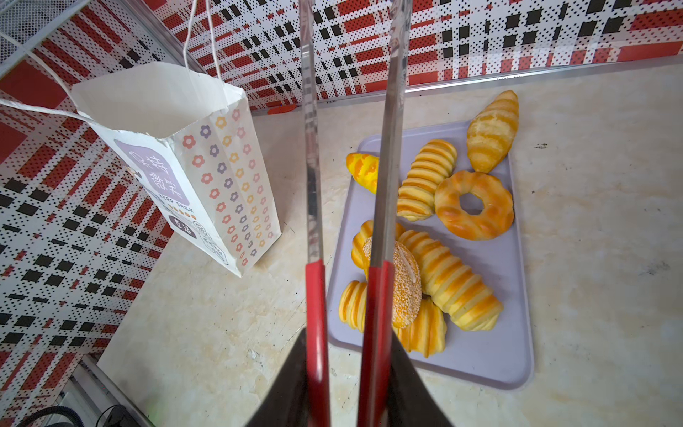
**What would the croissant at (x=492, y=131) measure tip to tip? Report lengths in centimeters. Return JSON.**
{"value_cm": 13.6}

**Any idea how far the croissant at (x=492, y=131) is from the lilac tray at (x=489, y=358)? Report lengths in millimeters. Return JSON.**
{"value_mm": 287}

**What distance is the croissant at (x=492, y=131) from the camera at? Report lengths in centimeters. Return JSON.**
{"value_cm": 35.7}

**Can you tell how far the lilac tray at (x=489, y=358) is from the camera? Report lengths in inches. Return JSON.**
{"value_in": 11.0}

